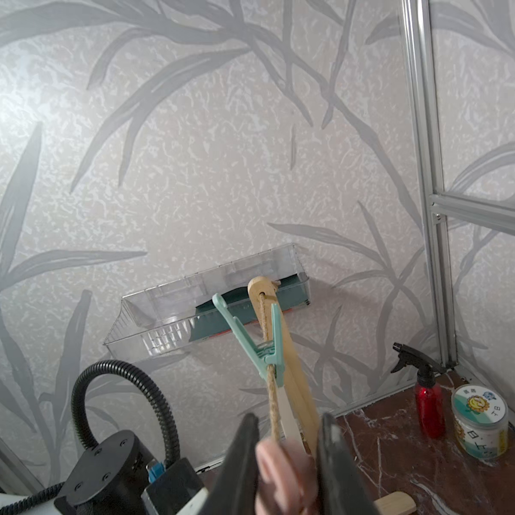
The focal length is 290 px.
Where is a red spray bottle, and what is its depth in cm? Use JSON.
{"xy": [410, 356], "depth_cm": 53.3}
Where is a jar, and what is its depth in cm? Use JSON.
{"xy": [479, 406], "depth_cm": 50.8}
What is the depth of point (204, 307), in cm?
56.1
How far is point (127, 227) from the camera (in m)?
0.529
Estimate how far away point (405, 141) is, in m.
0.568
